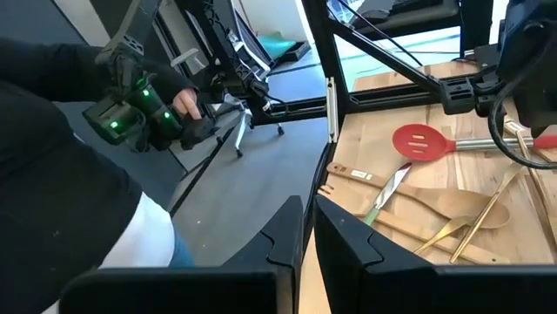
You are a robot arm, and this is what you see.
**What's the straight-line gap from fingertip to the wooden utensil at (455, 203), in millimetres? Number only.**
406

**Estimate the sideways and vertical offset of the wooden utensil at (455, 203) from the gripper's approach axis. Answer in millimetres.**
right 251 / down 159

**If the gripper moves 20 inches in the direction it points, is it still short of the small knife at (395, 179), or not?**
no

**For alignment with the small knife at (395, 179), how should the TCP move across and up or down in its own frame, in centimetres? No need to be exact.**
right 19 / down 16

